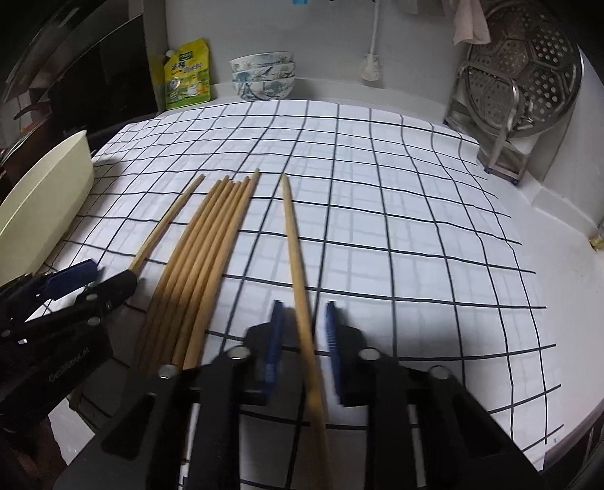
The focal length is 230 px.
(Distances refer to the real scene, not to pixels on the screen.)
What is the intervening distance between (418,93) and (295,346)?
52.4 cm

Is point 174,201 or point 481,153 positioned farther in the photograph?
point 481,153

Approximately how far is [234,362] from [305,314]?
0.060 m

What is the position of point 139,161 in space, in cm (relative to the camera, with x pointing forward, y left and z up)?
(24.3, 22.8, 13.3)

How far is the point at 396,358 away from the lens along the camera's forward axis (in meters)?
0.110

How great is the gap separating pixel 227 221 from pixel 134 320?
0.099 metres

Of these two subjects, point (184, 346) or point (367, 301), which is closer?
point (184, 346)

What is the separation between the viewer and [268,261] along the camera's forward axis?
14.8cm

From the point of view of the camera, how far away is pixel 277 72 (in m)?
0.287

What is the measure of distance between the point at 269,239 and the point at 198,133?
24.2cm

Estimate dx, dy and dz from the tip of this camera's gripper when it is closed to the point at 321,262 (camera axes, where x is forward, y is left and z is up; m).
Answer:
(0.020, -0.011, 0.033)

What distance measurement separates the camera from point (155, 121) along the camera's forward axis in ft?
1.065

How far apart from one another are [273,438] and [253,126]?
1.108ft

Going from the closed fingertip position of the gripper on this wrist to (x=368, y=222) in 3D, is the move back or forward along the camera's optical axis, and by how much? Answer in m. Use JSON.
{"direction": "forward", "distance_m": 0.043}

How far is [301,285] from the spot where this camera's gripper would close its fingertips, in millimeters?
22

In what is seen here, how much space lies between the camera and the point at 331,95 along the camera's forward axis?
0.400 meters

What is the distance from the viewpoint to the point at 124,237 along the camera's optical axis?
15.9 cm

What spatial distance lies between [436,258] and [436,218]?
0.048 metres

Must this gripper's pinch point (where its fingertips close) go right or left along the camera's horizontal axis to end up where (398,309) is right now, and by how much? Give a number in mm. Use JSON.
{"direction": "right", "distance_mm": 56}

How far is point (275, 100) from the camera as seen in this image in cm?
33.4

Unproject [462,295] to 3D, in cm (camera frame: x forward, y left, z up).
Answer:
(13.2, -11.0, -2.7)

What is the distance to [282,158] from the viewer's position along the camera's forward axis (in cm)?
22.6

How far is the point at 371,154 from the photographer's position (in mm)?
240

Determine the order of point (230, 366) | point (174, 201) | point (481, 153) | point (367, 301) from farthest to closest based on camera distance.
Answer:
point (481, 153) > point (174, 201) > point (367, 301) > point (230, 366)

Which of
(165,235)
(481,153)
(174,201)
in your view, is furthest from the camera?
(481,153)

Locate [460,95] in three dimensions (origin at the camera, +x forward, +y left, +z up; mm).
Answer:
(298, -318, 328)
